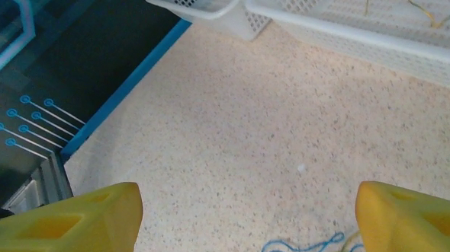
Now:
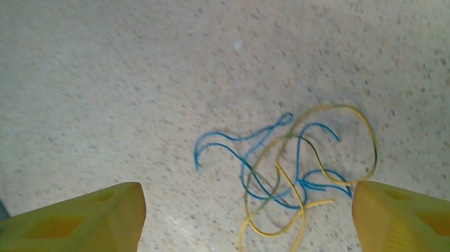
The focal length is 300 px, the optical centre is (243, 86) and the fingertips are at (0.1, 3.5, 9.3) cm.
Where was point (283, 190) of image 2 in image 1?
out of view
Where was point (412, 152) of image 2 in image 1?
out of view
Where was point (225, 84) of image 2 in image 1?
[289, 199]
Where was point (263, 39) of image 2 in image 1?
[321, 164]
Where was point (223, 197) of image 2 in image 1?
out of view
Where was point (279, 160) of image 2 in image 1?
out of view
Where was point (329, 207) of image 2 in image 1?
out of view
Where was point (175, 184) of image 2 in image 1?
out of view
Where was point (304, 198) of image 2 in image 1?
out of view
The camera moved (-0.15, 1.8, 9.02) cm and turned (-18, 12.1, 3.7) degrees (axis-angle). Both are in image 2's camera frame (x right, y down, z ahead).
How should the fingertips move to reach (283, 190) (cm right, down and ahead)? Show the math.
In image 1: out of view, so can't triangulate
Depth ≈ 22.8 cm
Right of the camera = (x - centre x) · depth / focal length = (283 - 243) · 22.8 / 300 = 3.0 cm
Down from the camera = (y - centre y) · depth / focal length = (190 - 86) · 22.8 / 300 = 7.9 cm
Offset = (right, down, depth) - fingertips = (3.0, 7.9, 22.8) - (0.1, 3.5, 9.3) = (2.9, 4.4, 13.5) cm
Between the fingers? no
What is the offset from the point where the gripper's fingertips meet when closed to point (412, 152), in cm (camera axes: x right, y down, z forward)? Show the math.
In image 1: out of view, so can't triangulate
Depth ≈ 20.5 cm
Right of the camera ≈ 11.7 cm
Down from the camera ≈ 4.6 cm
Offset = (right, down, depth) - fingertips = (11.7, 4.6, 20.5) - (0.1, 3.5, 9.3) = (11.6, 1.1, 11.2) cm
Between the fingers? no
